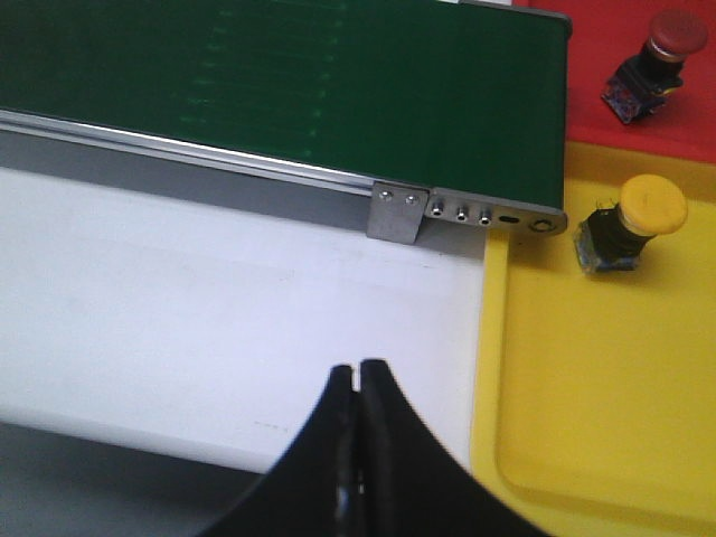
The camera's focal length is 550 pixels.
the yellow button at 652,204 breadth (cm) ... 4
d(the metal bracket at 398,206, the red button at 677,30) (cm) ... 22
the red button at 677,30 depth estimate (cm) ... 36
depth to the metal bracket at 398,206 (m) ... 0.33
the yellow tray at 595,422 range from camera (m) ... 0.33
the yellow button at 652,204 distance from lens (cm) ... 31
